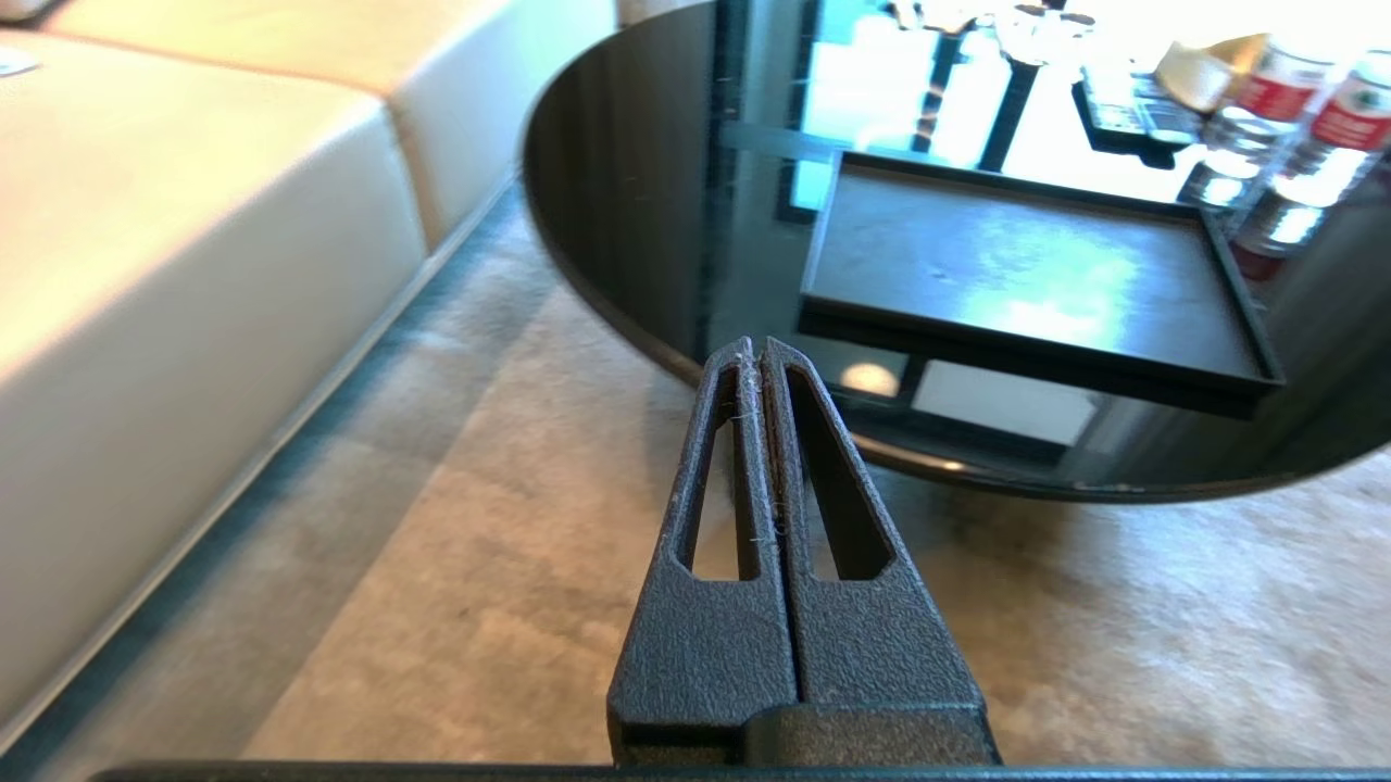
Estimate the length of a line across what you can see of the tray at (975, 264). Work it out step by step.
True size ≈ 36.1 cm
Opposite edges: (815, 233), (1259, 321)
Apparent size = √((1259 - 815)² + (321 - 233)²) = 453 px
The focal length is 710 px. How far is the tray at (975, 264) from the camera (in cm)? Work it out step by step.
Depth = focal length · true size / apparent size = 710 · 36.1 / 453 = 56.6 cm
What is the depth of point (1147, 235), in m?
0.654
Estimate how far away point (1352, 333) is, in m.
0.578
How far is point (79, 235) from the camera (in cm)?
64.1
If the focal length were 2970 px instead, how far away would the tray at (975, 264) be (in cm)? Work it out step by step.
Depth = focal length · true size / apparent size = 2970 · 36.1 / 453 = 236.7 cm
